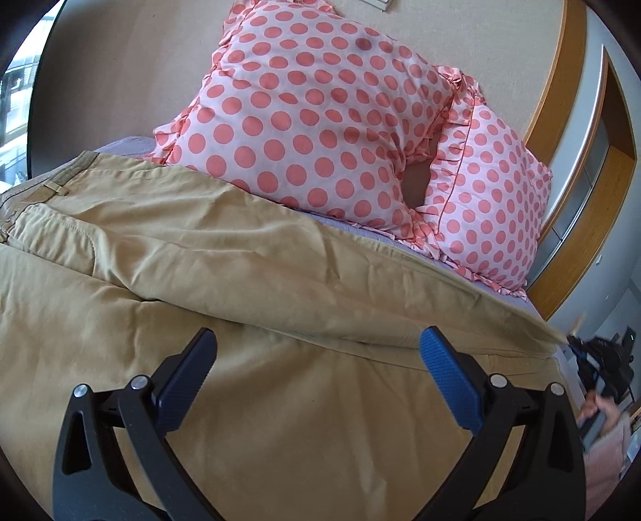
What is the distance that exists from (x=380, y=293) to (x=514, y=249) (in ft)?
1.286

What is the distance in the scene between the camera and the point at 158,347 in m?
0.112

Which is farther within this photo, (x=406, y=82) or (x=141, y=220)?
(x=406, y=82)

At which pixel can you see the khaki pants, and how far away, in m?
[240,257], 0.182 m

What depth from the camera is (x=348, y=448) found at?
0.116 meters

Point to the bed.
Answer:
(515, 303)

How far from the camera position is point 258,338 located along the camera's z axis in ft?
0.504

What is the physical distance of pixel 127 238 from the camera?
14.3cm

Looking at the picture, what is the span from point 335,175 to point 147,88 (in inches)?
18.53

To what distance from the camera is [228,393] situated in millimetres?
114

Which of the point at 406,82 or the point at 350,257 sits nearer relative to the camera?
the point at 350,257

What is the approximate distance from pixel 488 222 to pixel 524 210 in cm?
12.5

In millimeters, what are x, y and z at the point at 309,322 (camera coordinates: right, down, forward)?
(-7, 40, 161)

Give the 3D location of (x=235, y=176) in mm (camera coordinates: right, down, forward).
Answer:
(-106, -106, 285)

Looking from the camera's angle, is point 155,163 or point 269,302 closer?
point 269,302

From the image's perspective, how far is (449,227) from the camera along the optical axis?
42.0 cm

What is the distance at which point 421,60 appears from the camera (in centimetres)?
31.0

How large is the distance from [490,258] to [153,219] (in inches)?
21.78

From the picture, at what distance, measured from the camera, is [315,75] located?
0.953 ft
